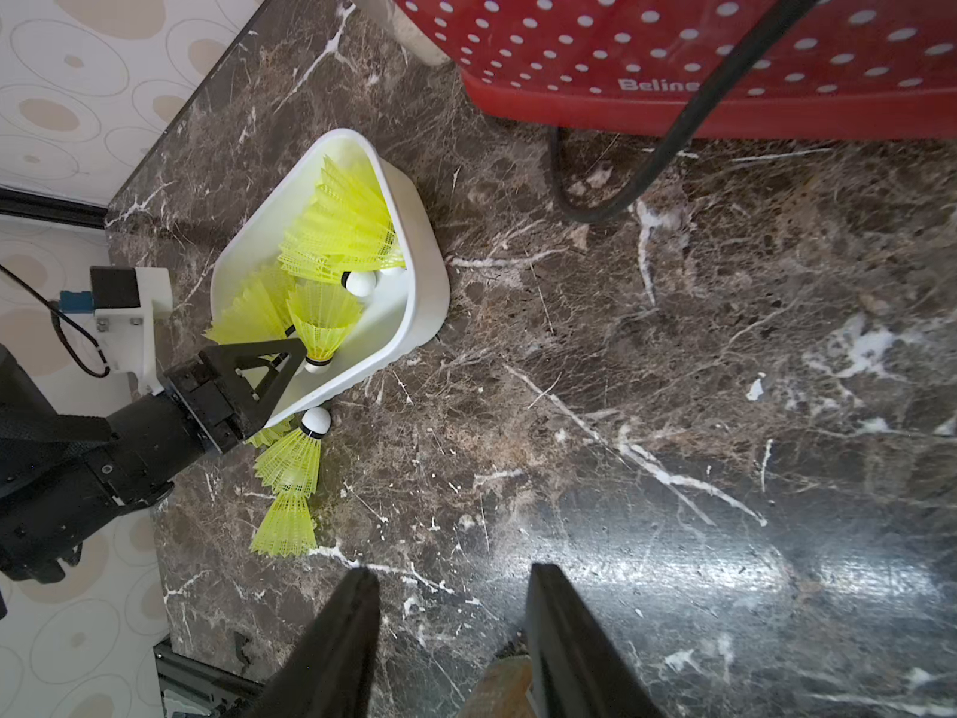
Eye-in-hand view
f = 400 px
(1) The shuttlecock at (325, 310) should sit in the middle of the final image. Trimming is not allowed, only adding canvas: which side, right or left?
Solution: Left.
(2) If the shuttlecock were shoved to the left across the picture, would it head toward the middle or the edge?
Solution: The edge.
